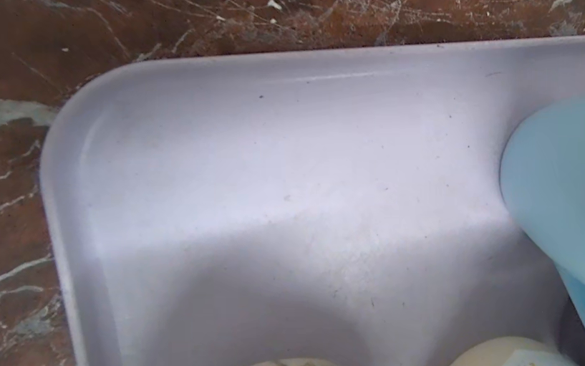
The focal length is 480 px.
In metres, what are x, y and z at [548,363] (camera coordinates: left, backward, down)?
(-0.107, -0.188, 0.073)

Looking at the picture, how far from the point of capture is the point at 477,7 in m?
0.20

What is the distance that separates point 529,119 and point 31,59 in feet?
0.62

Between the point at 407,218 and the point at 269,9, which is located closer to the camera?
the point at 269,9

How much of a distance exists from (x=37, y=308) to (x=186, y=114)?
0.251 ft

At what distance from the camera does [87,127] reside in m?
0.18

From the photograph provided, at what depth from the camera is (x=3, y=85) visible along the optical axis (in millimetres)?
183

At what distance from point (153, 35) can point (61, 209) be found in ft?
0.20

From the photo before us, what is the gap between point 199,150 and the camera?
19.2cm

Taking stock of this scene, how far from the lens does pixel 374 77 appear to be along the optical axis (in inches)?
7.78

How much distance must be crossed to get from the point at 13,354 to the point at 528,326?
21.2 cm

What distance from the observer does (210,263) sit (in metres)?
0.20

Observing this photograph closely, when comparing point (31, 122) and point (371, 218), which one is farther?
point (371, 218)

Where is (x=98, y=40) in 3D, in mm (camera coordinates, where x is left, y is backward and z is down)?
(60, -184, -45)

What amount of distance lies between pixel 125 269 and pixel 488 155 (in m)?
0.15

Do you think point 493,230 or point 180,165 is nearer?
point 180,165

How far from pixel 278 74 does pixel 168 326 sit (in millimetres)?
95

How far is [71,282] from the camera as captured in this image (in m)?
0.18

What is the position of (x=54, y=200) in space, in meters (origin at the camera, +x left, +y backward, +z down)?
(0.068, -0.177, 0.004)

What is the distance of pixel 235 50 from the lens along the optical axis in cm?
19.1

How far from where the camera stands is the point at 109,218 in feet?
0.63
